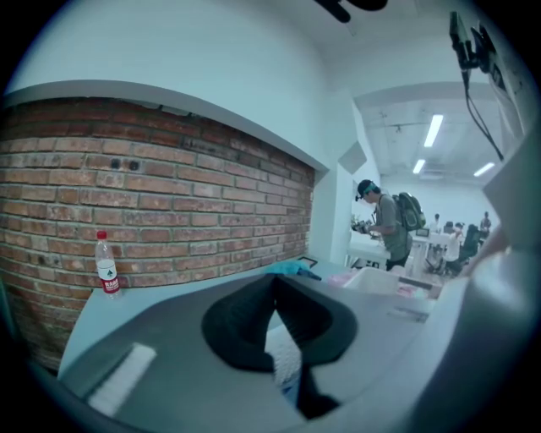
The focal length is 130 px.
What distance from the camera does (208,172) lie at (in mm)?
476

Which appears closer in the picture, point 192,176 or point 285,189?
point 192,176

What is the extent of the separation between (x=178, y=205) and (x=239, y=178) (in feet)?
0.94

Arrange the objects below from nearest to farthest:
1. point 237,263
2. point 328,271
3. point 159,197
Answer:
point 159,197
point 237,263
point 328,271

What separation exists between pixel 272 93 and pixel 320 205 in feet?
2.62

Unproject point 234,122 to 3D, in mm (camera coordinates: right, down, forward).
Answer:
(-149, -362, 438)

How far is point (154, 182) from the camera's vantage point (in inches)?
13.62

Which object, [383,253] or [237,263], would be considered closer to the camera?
[237,263]

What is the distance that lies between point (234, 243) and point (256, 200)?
0.785 ft

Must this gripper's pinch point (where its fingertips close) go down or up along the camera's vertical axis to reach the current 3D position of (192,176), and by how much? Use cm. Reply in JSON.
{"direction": "up", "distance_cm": 19.3}

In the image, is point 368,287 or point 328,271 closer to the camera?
point 368,287

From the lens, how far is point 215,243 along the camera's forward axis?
51.9cm

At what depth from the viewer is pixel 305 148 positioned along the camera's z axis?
671mm

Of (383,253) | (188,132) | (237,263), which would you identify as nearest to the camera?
(188,132)

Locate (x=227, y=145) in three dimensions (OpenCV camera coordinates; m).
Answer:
(-0.196, -0.298, 0.516)

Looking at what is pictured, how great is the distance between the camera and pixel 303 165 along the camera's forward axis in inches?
35.10

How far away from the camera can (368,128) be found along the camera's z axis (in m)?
2.10

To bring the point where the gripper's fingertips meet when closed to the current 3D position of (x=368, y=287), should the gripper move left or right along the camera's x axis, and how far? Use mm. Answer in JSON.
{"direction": "right", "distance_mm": 230}

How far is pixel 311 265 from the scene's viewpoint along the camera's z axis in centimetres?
72.2

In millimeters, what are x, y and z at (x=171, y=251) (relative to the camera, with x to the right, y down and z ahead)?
(-379, 148, 397)

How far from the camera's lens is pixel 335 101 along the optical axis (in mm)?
810

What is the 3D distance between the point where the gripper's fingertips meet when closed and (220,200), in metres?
0.48

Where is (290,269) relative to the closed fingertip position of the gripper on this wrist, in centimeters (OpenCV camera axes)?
(8.3, 22.8, 48.4)

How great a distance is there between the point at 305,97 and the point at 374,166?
10.547ft

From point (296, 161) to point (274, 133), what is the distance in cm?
36.0

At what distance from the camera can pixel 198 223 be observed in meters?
0.47

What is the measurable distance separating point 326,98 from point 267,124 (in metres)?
0.91
